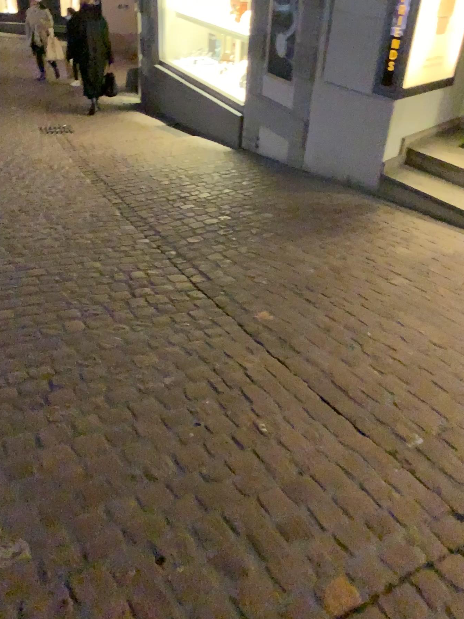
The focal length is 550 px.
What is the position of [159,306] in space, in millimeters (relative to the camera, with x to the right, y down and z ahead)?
(-360, -17, 2732)

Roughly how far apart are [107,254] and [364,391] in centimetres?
183

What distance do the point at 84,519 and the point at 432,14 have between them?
155 inches

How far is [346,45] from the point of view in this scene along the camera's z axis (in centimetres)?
411

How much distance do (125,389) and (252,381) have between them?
1.64 feet

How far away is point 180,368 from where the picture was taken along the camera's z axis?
2.25 metres

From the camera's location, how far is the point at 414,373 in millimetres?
2270

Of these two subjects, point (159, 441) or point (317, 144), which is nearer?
point (159, 441)

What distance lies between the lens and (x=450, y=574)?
1468 millimetres

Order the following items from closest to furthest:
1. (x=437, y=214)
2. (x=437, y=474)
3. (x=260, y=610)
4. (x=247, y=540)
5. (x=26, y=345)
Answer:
(x=260, y=610) < (x=247, y=540) < (x=437, y=474) < (x=26, y=345) < (x=437, y=214)

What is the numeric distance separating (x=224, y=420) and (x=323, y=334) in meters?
0.77

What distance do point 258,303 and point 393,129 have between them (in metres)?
2.22

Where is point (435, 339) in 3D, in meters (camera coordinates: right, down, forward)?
(0.92, 0.14, 2.48)

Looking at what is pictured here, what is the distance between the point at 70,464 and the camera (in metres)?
1.73

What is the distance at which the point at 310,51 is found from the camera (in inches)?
176

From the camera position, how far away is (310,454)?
1845 mm

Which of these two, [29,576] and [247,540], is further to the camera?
[247,540]

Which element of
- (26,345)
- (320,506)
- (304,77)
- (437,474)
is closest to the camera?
(320,506)

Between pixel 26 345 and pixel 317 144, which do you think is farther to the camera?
pixel 317 144

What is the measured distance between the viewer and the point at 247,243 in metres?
3.49

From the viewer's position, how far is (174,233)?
3654mm

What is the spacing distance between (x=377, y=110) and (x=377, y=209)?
73 centimetres

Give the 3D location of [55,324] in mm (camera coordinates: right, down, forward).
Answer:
(-804, 67, 2511)
